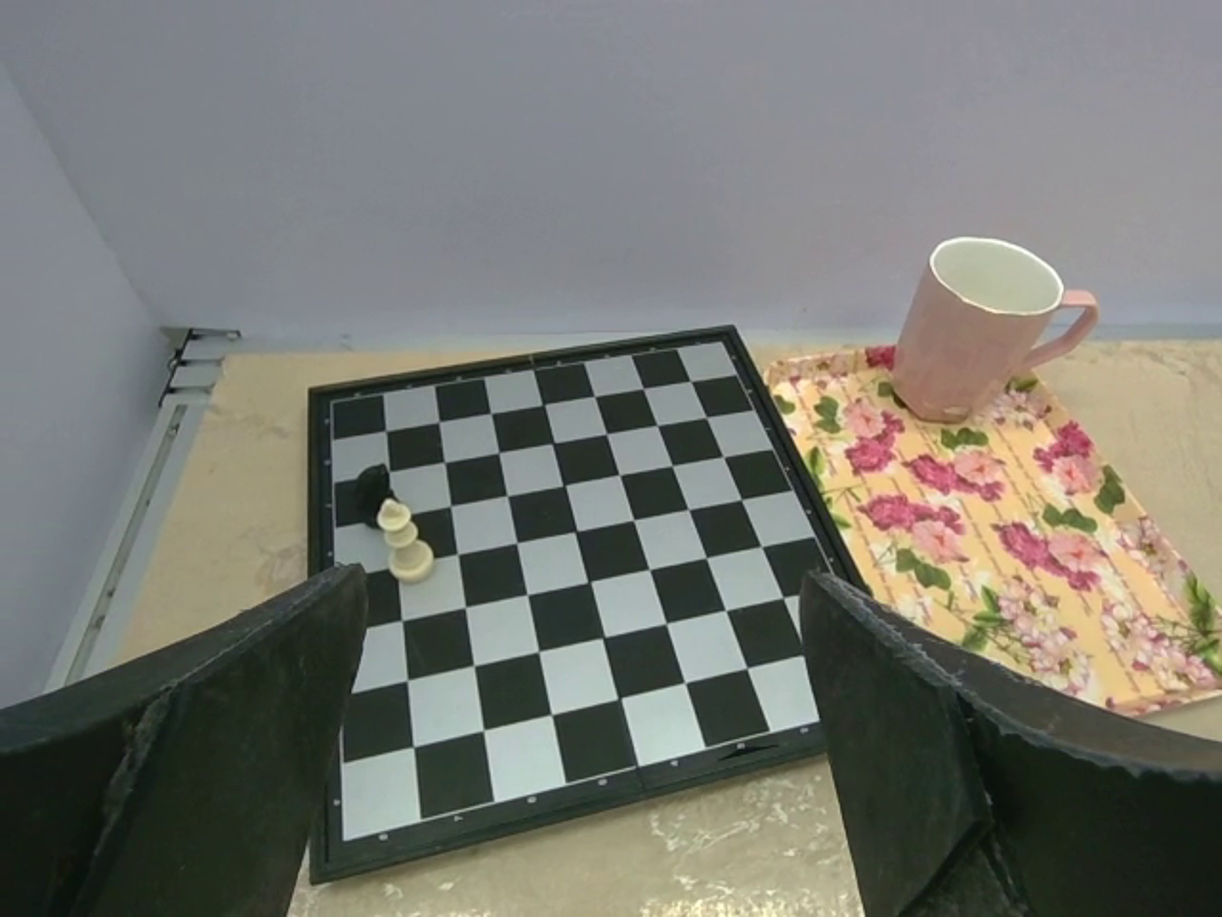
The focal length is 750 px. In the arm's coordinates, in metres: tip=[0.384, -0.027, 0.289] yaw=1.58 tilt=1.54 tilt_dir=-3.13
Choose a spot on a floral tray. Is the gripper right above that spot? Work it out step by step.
Floral tray: at (995, 530)
Where the gripper would land: (593, 879)
Gap right in the picture ~ 0.260 m
Gap up in the picture ~ 0.201 m
Picture right, in the arm's axes = (cos(yaw), sin(yaw)) = (cos(1.58), sin(1.58)) = (-0.009, 1.000)
Picture up, in the arm's axes = (-sin(yaw), cos(yaw)) = (-1.000, -0.009)
Move = gap right * picture right + gap up * picture up = 0.260 * (-0.009, 1.000) + 0.201 * (-1.000, -0.009) = (-0.203, 0.258) m
Goal = tip + move = (0.384, -0.027) + (-0.203, 0.258) = (0.181, 0.231) m
Length of the move = sqrt((-0.203)**2 + 0.258**2) = 0.328 m
Lined up (within 0.02 m)? 0.328 >= 0.02, so no
